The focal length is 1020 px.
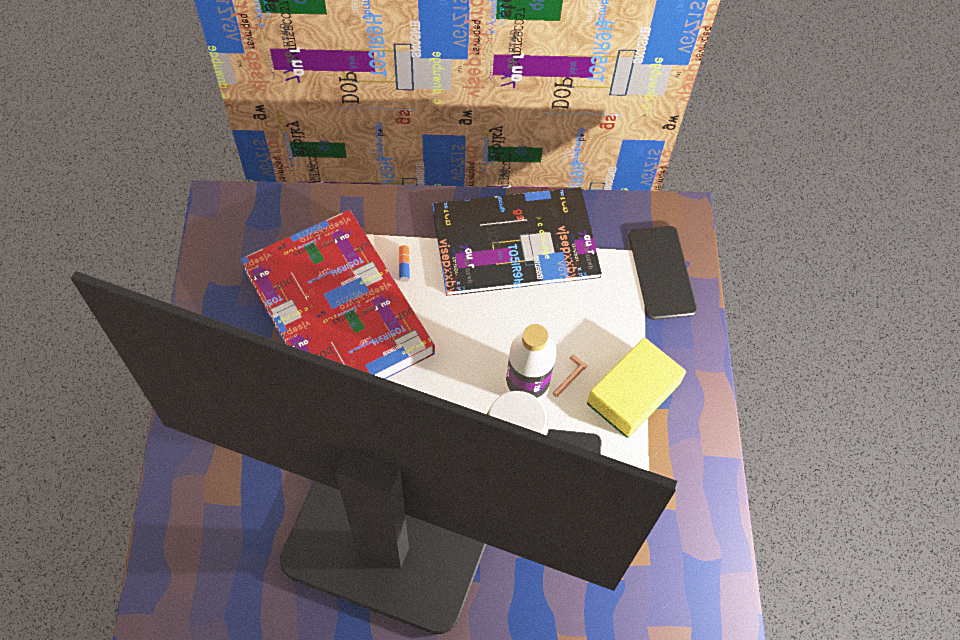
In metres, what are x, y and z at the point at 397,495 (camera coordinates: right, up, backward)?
(-0.080, -0.170, -0.983)

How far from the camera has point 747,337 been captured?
2.158 metres

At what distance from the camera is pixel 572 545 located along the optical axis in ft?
3.167

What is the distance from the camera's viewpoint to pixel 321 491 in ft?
3.985

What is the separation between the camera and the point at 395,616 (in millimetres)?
1148

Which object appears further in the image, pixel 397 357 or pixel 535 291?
pixel 535 291

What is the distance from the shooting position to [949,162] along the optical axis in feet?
7.861

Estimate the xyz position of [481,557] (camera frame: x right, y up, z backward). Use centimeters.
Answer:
(0.2, -27.7, -118.7)

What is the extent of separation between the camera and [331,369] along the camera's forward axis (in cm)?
80.3

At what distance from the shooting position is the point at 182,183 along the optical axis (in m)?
2.301

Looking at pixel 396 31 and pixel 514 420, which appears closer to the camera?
pixel 514 420

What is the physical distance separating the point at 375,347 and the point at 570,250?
30.3 centimetres

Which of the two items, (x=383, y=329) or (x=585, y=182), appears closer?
(x=383, y=329)

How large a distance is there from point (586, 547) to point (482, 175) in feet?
3.307

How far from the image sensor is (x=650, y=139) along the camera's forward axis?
1745mm

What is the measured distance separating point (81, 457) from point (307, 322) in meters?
0.924

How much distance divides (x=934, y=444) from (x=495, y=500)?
1444 millimetres
